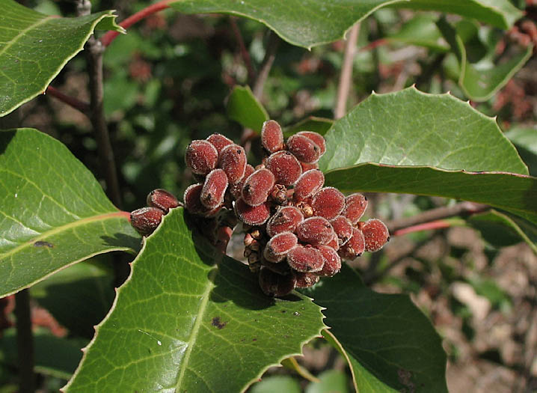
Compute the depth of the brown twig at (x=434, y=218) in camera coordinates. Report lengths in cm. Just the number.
22.2

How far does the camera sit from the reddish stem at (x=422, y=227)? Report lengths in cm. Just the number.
22.6

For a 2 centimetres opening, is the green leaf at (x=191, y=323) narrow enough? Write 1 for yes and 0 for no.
0

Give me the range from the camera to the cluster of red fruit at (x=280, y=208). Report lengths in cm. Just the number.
15.8

